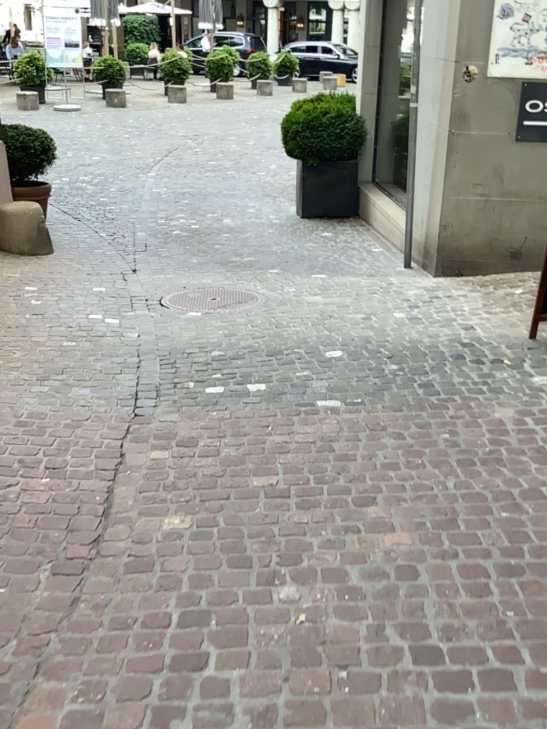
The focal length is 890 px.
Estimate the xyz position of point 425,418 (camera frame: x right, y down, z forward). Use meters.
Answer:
(0.69, 0.25, 4.03)

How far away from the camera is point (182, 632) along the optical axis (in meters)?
2.49

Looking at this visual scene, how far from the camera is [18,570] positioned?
9.26ft

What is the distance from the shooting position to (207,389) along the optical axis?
14.7ft

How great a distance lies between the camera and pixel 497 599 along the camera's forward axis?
2590 millimetres

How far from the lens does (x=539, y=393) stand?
4.31m

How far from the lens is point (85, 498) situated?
10.9 ft

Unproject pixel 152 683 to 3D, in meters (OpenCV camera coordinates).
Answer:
(-0.31, 0.82, 2.28)

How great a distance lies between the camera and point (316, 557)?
288 centimetres

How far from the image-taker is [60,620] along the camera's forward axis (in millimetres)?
2558

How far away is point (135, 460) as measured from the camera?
3665mm

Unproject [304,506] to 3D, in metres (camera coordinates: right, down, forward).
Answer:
(0.11, 0.52, 3.23)

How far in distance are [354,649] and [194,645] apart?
1.44ft
